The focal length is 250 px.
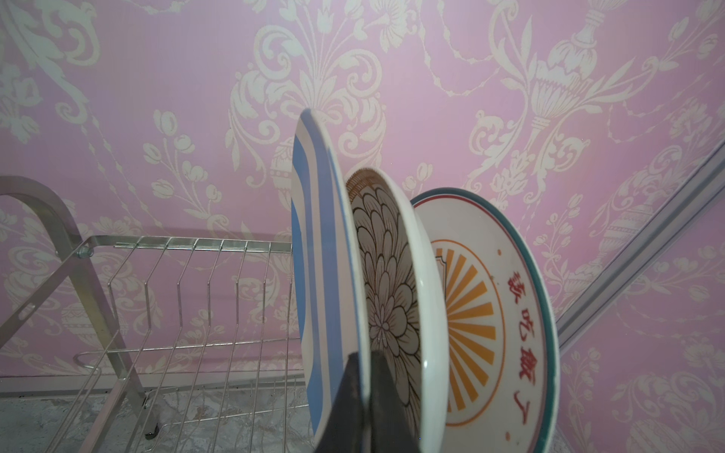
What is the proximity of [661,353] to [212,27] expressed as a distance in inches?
30.88

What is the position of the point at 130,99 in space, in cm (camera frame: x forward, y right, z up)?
(25.0, -23.0, 11.2)

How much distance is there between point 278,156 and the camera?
299 millimetres

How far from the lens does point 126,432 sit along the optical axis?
378mm

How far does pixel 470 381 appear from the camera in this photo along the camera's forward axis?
0.542ft

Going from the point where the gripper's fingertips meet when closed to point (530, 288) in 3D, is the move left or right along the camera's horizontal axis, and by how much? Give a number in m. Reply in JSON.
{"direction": "right", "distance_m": 0.084}

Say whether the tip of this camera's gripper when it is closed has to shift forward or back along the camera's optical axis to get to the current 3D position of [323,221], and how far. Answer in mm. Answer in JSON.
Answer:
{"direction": "forward", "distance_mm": 31}

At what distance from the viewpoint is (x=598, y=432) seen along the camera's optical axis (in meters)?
0.514

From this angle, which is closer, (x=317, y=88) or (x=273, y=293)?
(x=317, y=88)

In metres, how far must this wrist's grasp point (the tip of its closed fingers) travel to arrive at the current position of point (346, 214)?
0.053

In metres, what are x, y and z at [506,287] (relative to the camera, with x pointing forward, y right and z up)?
(0.151, 0.084, -0.037)

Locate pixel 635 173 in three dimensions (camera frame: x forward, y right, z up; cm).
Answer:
(38.9, 41.6, 6.8)

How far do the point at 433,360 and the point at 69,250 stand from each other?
298 mm

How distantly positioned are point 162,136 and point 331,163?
0.267m

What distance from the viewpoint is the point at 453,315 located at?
189 millimetres

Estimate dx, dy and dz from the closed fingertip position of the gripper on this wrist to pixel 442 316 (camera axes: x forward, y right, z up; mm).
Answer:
(5, 32, 16)

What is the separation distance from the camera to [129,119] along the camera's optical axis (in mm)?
258

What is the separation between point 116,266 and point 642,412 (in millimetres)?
881

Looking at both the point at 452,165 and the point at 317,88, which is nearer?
the point at 317,88

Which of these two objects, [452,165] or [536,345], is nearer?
[536,345]

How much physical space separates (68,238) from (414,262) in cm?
28.3

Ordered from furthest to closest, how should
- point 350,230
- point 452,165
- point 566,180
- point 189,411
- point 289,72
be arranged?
point 189,411 > point 566,180 > point 452,165 > point 289,72 > point 350,230

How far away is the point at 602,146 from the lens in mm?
355

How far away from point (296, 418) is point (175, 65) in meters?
0.504

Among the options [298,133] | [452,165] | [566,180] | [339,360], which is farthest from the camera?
[566,180]

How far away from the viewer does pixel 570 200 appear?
39.9 cm

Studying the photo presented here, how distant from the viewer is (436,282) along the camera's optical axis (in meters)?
0.107
